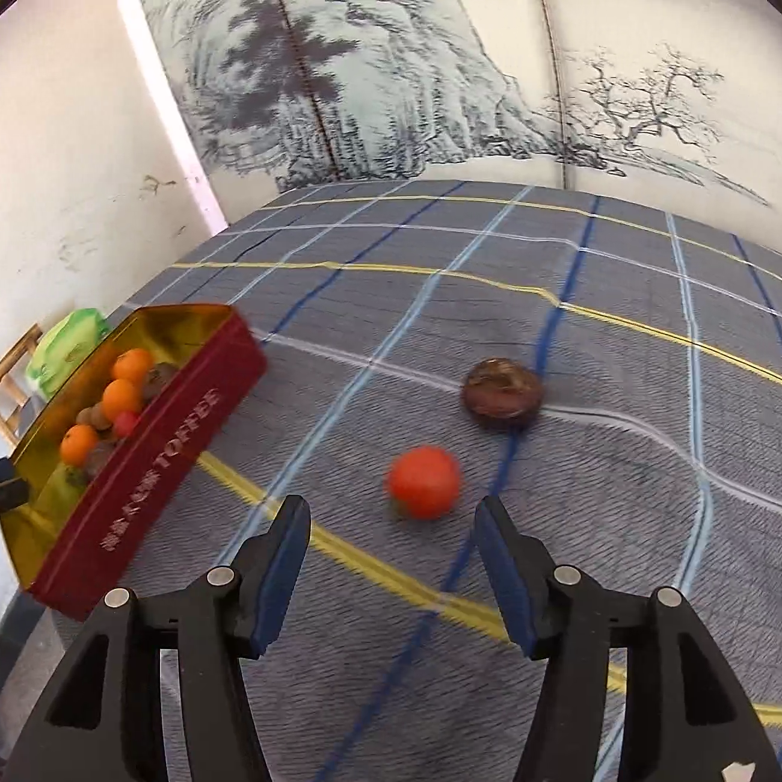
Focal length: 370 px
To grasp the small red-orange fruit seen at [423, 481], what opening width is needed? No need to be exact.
About 32 mm

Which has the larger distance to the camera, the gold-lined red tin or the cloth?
The gold-lined red tin

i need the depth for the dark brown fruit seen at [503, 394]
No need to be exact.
About 171 mm

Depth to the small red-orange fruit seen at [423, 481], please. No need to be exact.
About 146 mm

